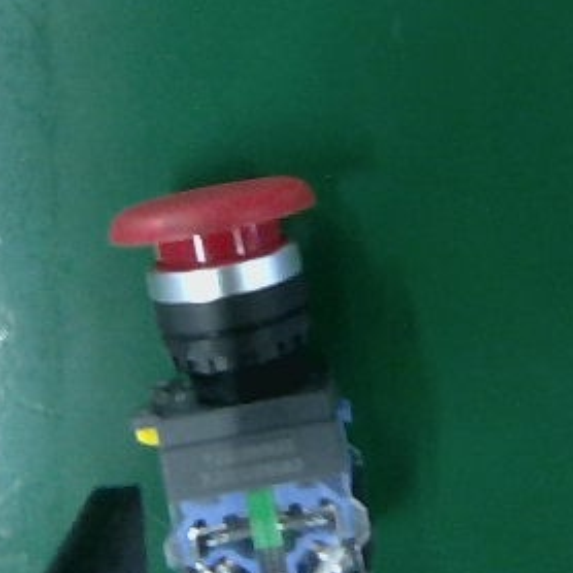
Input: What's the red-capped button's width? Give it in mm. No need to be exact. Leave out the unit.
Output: 15
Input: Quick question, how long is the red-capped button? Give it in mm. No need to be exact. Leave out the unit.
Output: 38
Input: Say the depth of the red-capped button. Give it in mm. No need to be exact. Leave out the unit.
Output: 176
